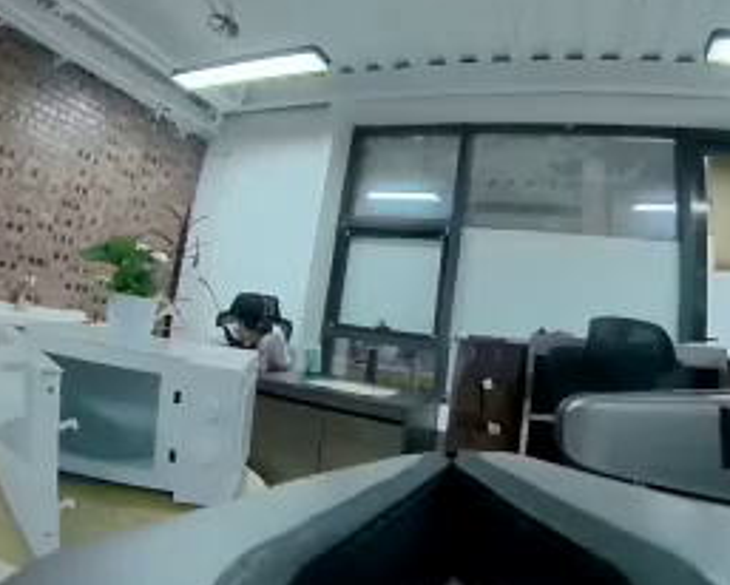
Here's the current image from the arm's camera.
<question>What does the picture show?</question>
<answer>It shows an office seen past a gripper, with an open white microwave on the left and a person at a desk behind it.</answer>
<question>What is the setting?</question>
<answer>It is an indoor office with a brick wall, desks and large windows.</answer>
<question>Checking: how far is pixel <407, 32> from my camera right now, in m? Roughly is fine. Just the number.</question>
<answer>2.5</answer>
<question>What depth does the camera see the microwave seen at <149, 416> at, in m? Roughly is fine. Just the number.</question>
<answer>0.7</answer>
<question>Please report the distance between the lens and pixel <197, 407>. (in m) Roughly is fine. Just the number.</question>
<answer>0.7</answer>
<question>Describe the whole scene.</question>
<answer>A white microwave with its door open stands on the left, with a potted plant behind or on top of it. Further back, a person with dark hair sits at a desk near dark-framed windows, and a dark office chair is on the right. A brick wall is on the left, and parts of the gripper fill the bottom of the view.</answer>
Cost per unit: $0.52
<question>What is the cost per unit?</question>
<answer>The cost per unit is $0.52.</answer>
<question>Estimate how far from the lens pixel <612, 129> is. (in m) Roughly is fine. Just the number.</question>
<answer>2.6</answer>
